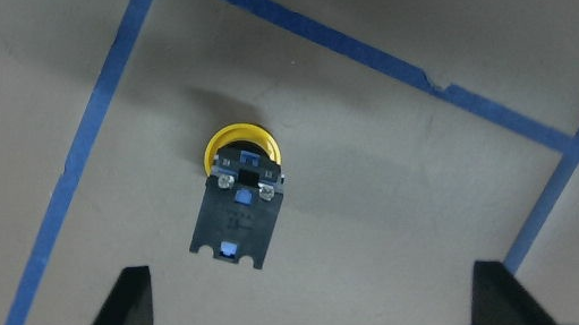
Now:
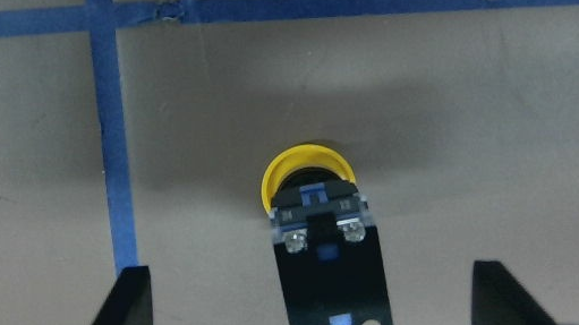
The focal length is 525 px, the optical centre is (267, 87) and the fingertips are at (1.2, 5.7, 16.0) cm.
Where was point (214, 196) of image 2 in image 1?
[171, 131]
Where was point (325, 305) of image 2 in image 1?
[224, 232]
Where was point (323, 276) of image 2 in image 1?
[232, 212]
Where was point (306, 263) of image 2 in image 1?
[225, 198]
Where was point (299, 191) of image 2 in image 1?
[240, 153]
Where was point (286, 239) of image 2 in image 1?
[219, 176]
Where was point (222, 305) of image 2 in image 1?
[136, 214]
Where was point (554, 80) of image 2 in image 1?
[452, 167]
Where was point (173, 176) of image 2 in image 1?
[150, 101]
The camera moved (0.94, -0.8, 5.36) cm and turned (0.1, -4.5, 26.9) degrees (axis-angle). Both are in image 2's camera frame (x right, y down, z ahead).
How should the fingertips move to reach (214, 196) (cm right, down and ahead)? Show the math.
Same point in image 1: (171, 131)
Lens distortion: small
Corrected for the turn = (171, 131) rotated by (-0.1, 4.5, -26.9) degrees = (242, 160)
Disparity in y = 160 − 196 = -36 px
Pixels from centre = 160 − 87 = 73 px
Depth = (focal length × move down − pixels from centre × move ahead) / disparity = (525 × (-0.8) − 73 × 5.36) / (-36) = (-420 − 391.28) / (-36) = -811.28 / (-36) = 22.5 cm
Right of the camera = (x − centre x) × depth / focal length = (214 − 267) × 22.5 / 525 = -2.3 cm
Down from the camera = (y − centre y) × depth / focal length = (196 − 87) × 22.5 / 525 = 4.7 cm
From the fingertips = (right, down, depth) − fingertips = (-2.3, 4.7, 22.5) − (1.2, 5.7, 16.0) = (-3.5, -1.0, 6.5) cm
Between the fingers? no
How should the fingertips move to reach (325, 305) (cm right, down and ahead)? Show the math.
Same point in image 1: (224, 232)
Lens distortion: small
Corrected for the turn = (224, 232) rotated by (-0.1, 4.5, -26.9) degrees = (334, 227)
Disparity in y = 227 − 305 = -78 px
Pixels from centre = 227 − 87 = 140 px
Depth = (focal length × move down − pixels from centre × move ahead) / disparity = (525 × (-0.8) − 140 × 5.36) / (-78) = (-420 − 750.4) / (-78) = -1170.4 / (-78) = 15.0 cm
Right of the camera = (x − centre x) × depth / focal length = (325 − 267) × 15.0 / 525 = 1.7 cm
Down from the camera = (y − centre y) × depth / focal length = (305 − 87) × 15.0 / 525 = 6.2 cm
From the fingertips = (right, down, depth) − fingertips = (1.7, 6.2, 15.0) − (1.2, 5.7, 16.0) = (0.5, 0.5, -1.0) cm
Between the fingers? yes
